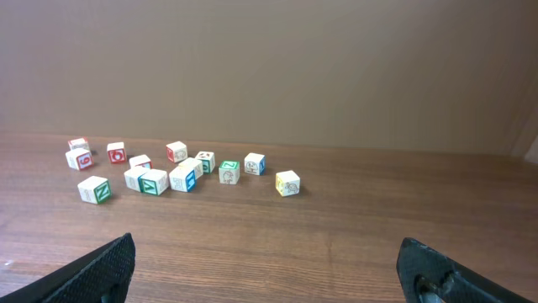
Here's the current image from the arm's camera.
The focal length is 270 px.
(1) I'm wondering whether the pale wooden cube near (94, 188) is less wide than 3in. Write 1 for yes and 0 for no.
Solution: 1
